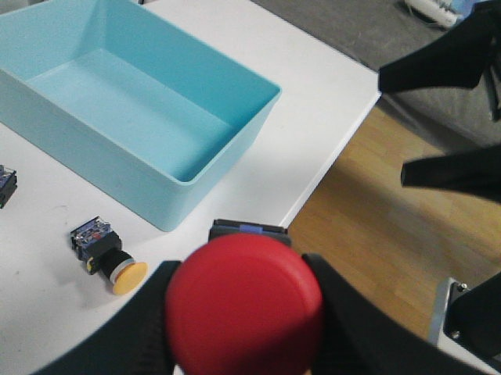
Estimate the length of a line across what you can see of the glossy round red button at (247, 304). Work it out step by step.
Physical size ≈ 3.4 cm
Opposite edges: (166, 304), (322, 304)
Size in the image = 322 − 166 = 156 px
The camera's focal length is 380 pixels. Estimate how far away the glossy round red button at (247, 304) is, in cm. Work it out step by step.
Distance from the camera = focal length × physical size ÷ size in the image = 380 × 3.4 ÷ 156 = 8.3 cm
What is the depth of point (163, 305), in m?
0.084
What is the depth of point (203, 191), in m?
0.450
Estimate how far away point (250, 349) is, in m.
0.081
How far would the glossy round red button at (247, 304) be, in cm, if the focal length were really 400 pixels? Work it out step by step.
Distance from the camera = focal length × physical size ÷ size in the image = 400 × 3.4 ÷ 156 = 8.7 cm
